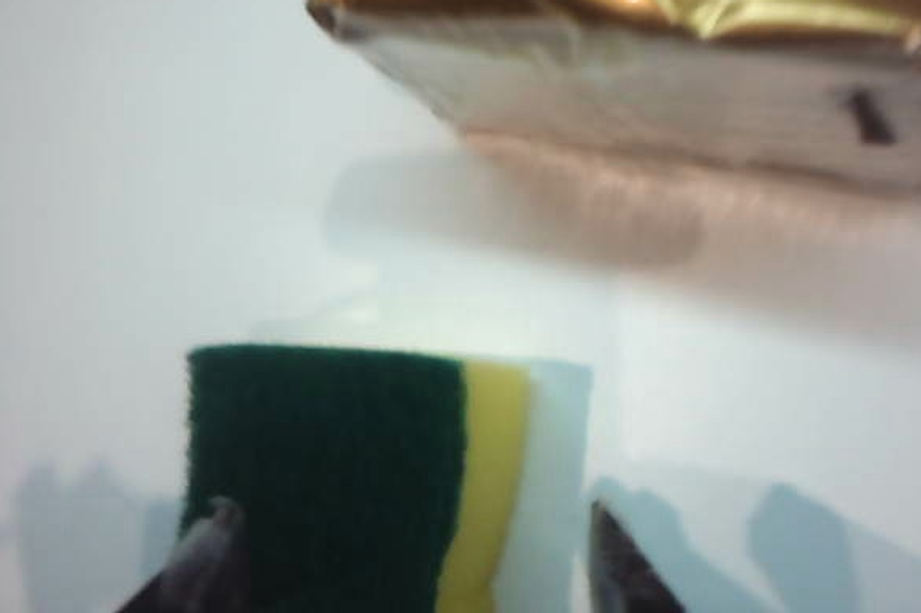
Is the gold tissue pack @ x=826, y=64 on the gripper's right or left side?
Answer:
right
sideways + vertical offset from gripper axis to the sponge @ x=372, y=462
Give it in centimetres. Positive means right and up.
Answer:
[-1.3, -2.3]
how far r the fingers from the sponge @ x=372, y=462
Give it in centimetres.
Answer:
3.8
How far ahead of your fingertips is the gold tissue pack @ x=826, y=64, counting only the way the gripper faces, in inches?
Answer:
0.8
